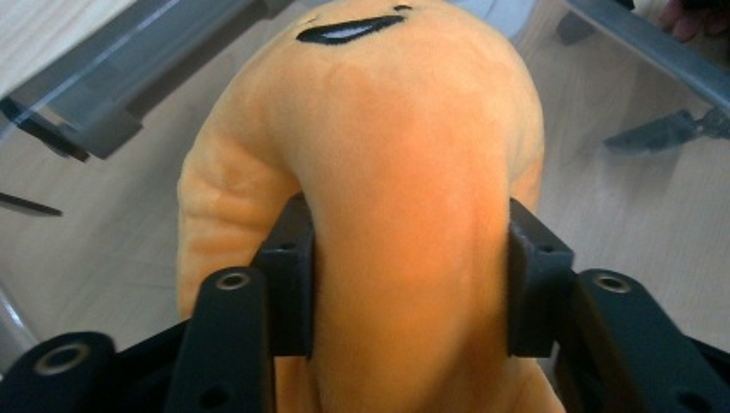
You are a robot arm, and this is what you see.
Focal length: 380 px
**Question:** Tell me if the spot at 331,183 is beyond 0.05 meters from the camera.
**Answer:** yes

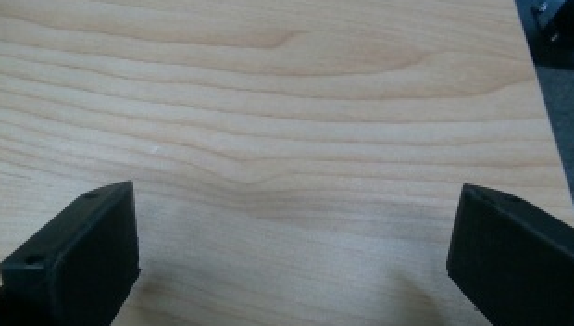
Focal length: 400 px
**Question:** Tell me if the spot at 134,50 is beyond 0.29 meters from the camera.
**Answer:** no

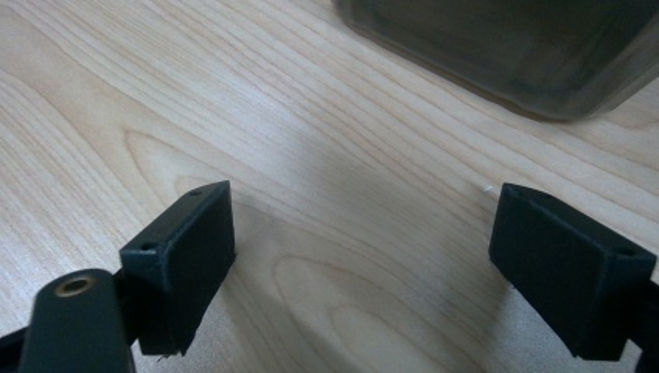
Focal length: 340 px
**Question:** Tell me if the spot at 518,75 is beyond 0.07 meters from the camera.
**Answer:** yes

